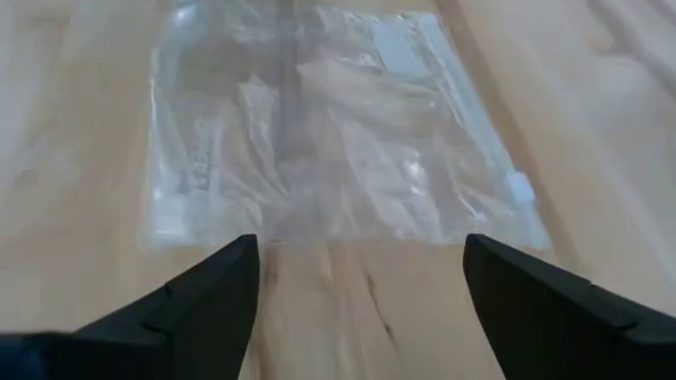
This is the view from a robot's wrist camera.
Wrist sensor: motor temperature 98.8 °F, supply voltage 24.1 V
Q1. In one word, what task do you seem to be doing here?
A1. Grasping

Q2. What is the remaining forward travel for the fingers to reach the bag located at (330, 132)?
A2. 9.0 cm.

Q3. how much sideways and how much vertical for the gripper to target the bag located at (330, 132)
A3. Left by 1.0 cm; up by 1.6 cm.

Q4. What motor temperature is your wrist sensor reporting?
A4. 98.8 °F

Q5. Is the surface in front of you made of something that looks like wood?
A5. Yes, it looks like wood.

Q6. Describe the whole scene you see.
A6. A clear plastic zip bag lies flat on a light wooden surface with visible grain. Two dark gripper fingers reach in from the bottom left and bottom right, with a gap between them. The bag looks empty and its wrinkled plastic catches the light.

